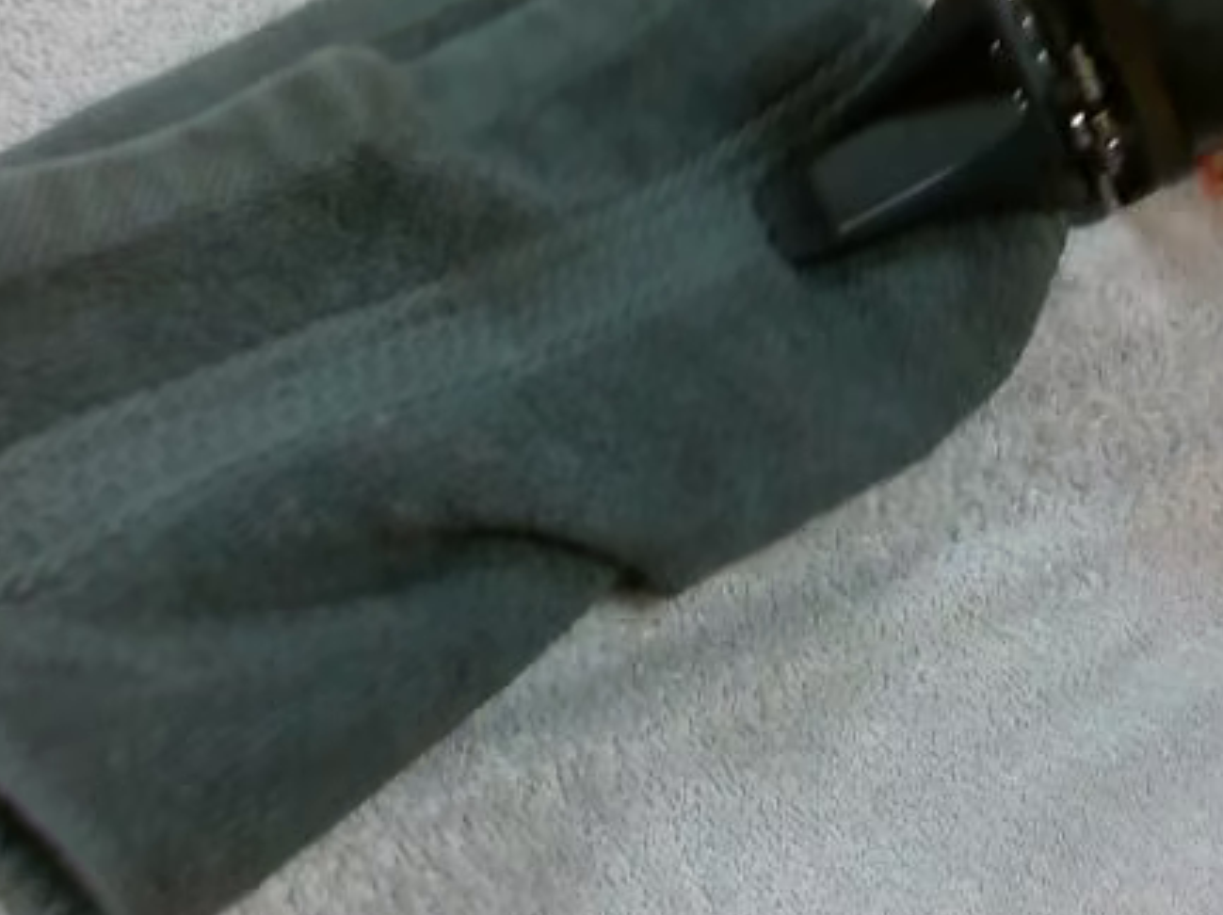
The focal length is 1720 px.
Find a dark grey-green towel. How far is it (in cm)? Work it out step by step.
Location: (391, 337)
Edge pixels: (191, 66), (560, 631)
Span in pixels = sqrt((560 - 191)**2 + (631 - 66)**2) = 675 px
Actual span ~ 13.3 cm
Distance from the camera = focal length * actual span / span in pixels = 1720 * 13.3 / 675 = 33.9 cm
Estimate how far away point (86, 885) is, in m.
0.286
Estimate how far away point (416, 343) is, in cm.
33.8
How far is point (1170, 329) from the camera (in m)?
0.455
